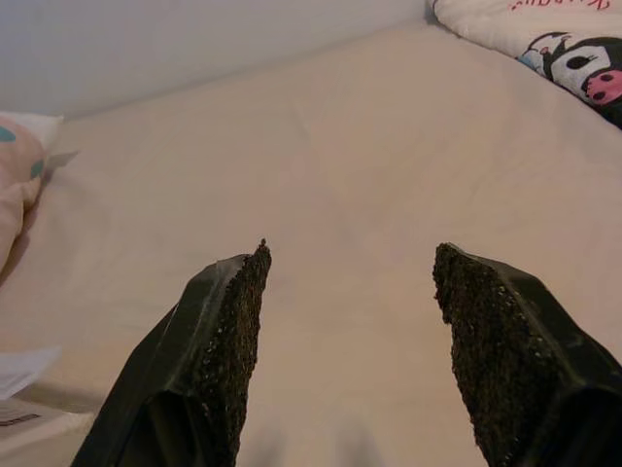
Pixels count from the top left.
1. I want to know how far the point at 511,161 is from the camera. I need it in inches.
16.1 in
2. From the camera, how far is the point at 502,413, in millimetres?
72 mm
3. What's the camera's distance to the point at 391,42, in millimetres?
780 mm
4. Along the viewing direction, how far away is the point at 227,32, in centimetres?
79.8 cm
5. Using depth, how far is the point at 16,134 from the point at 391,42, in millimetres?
653 mm
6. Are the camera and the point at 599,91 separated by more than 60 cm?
no
